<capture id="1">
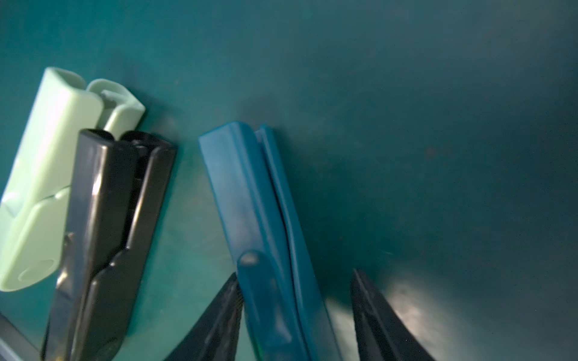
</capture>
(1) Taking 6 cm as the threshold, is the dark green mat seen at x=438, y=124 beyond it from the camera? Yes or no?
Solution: Yes.
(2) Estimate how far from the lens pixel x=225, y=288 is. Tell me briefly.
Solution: Roughly 8.2 cm.
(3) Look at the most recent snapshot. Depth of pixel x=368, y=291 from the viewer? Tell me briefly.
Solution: Estimated at 7.7 cm.
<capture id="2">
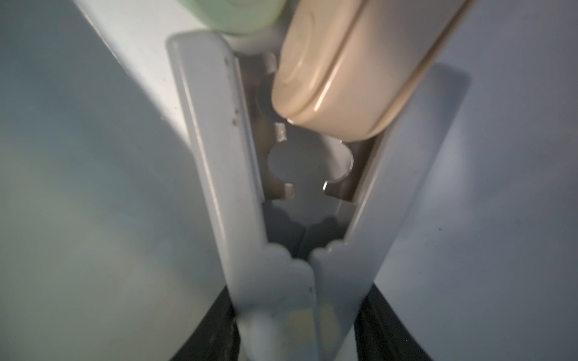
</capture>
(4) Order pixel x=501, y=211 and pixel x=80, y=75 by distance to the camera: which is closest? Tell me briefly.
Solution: pixel x=80, y=75
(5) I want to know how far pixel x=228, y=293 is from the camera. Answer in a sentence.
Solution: Its depth is about 8.1 cm.
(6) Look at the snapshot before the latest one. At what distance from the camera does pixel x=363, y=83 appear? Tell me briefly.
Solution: Approximately 9.8 cm.
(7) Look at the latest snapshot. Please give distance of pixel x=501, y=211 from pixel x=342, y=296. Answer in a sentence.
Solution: The distance is about 9.1 cm.
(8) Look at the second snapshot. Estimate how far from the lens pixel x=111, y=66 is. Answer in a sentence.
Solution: Its depth is about 7.0 cm.
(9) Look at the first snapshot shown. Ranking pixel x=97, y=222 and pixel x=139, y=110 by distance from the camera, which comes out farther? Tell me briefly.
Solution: Probably pixel x=139, y=110.
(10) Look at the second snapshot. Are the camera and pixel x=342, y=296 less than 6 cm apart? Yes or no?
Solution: No.
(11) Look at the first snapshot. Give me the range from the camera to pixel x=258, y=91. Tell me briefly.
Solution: About 11.0 cm from the camera.
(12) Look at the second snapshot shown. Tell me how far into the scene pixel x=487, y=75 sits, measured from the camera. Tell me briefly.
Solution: Roughly 7.4 cm from the viewpoint.
